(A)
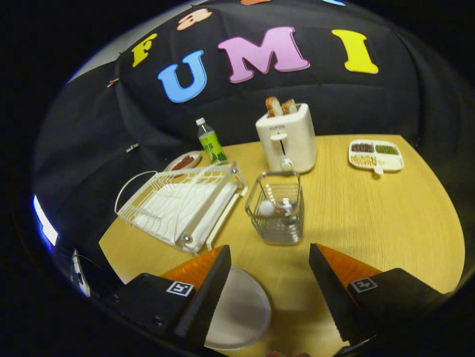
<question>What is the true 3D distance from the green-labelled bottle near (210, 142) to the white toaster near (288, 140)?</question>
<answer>11.2 inches</answer>
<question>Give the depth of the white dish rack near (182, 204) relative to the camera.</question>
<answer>17.9 inches</answer>
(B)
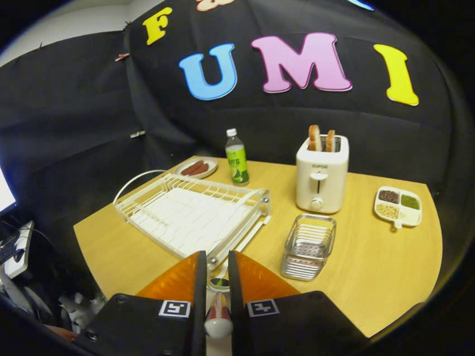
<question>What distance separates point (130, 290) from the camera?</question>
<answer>10.4 inches</answer>
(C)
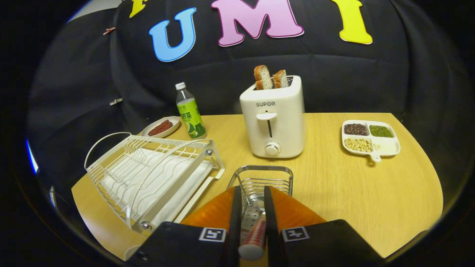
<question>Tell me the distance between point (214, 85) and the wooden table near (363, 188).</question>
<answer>26.7 inches</answer>
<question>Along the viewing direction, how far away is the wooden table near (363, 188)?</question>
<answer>7.1 inches</answer>
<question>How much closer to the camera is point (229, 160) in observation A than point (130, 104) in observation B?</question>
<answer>13.3 inches</answer>
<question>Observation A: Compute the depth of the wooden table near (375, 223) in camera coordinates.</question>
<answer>7.2 inches</answer>
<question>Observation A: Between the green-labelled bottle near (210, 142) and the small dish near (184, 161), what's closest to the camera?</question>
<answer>the green-labelled bottle</answer>
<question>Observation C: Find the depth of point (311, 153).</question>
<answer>12.5 inches</answer>
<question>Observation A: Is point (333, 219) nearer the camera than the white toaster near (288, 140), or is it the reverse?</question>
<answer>point (333, 219)</answer>
